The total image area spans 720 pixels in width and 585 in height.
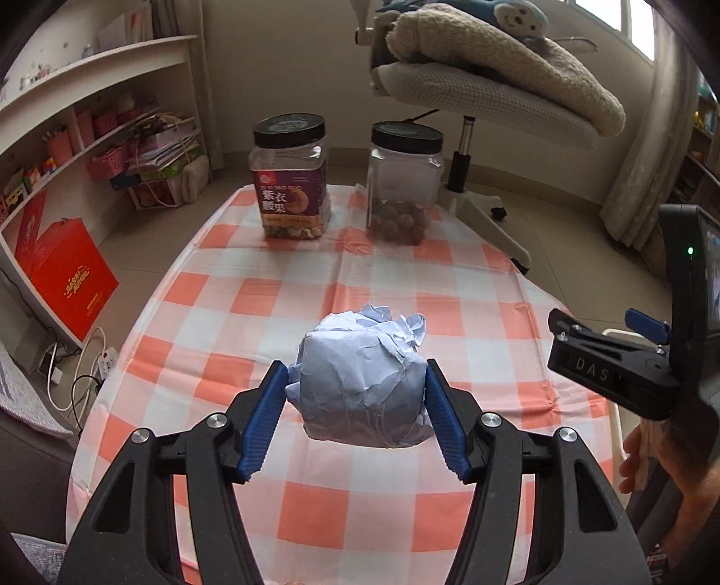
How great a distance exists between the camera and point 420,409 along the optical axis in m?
0.11

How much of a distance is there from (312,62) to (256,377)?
3.873 feet

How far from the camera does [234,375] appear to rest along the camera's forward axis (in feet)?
0.84

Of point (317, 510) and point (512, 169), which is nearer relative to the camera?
point (317, 510)

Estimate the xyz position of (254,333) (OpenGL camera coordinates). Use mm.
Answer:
(-110, -39, -291)

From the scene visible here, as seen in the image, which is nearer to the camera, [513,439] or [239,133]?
[513,439]

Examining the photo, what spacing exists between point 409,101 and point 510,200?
3.094 ft

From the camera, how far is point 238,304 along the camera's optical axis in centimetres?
31.7

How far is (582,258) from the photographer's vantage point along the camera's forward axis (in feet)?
2.69

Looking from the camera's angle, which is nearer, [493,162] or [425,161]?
[425,161]

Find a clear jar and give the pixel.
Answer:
(405, 185)

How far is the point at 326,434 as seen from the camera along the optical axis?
10.9cm

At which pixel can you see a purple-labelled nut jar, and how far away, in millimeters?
(290,180), 318 millimeters

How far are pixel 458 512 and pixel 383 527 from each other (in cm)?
6.6

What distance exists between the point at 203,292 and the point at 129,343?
0.13 metres

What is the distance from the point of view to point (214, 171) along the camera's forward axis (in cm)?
116.3

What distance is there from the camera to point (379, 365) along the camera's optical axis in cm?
10.4

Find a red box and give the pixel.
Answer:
(72, 279)

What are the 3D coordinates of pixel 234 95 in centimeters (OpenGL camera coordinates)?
(-53.8, 91.1, -91.3)

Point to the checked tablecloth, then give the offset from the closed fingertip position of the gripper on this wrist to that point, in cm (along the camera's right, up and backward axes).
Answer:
(252, 297), offset (-12.5, 3.5, -19.3)

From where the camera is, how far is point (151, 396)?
0.754 feet
